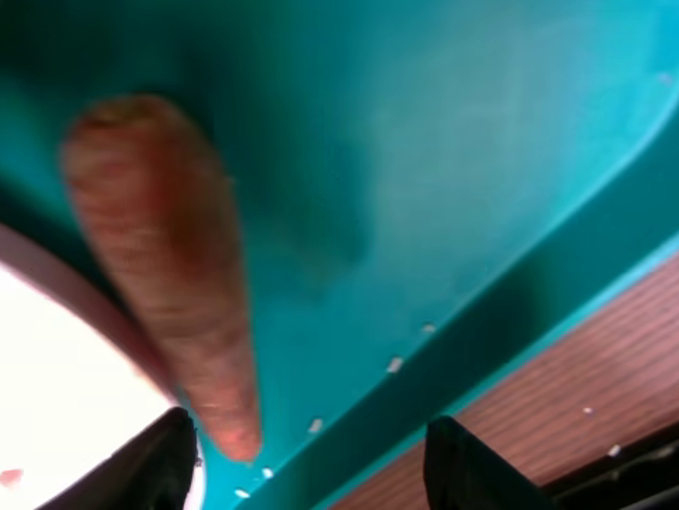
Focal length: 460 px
Please tell me the depth of the point at (x=594, y=187) as seen from the camera. Answer: Roughly 10.8 cm.
Please compute the straight-line distance between the point at (x=245, y=95) and the point at (x=398, y=31). Answer: Roughly 2.9 cm.
Which is the more faraway one, the point at (x=567, y=258) or the point at (x=245, y=95)? Answer: The point at (x=567, y=258).
Between the point at (x=398, y=31) and the point at (x=437, y=312), what's closest to the camera? Answer: The point at (x=398, y=31).
What's the camera's distance to the point at (x=334, y=67)? Answer: Roughly 8.2 cm.
